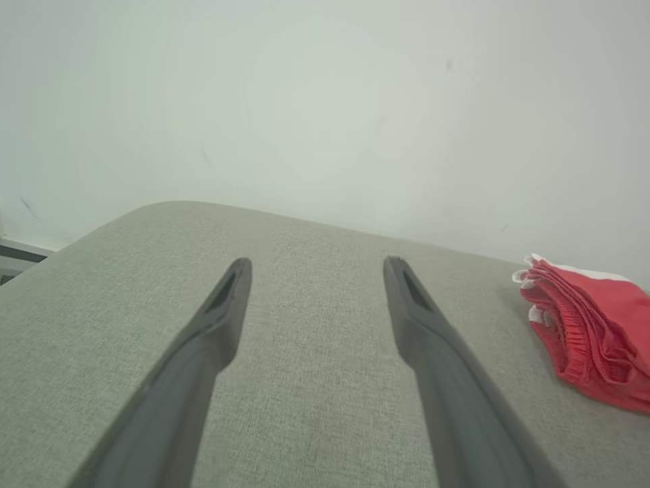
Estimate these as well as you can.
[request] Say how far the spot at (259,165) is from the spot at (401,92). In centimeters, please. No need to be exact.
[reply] 29
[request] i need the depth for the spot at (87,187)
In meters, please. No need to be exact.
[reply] 0.72
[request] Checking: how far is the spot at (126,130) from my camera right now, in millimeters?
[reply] 653
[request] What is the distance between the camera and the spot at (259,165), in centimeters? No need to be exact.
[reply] 65
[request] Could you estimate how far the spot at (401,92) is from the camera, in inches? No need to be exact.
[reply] 22
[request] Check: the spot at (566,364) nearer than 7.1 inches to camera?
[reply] no
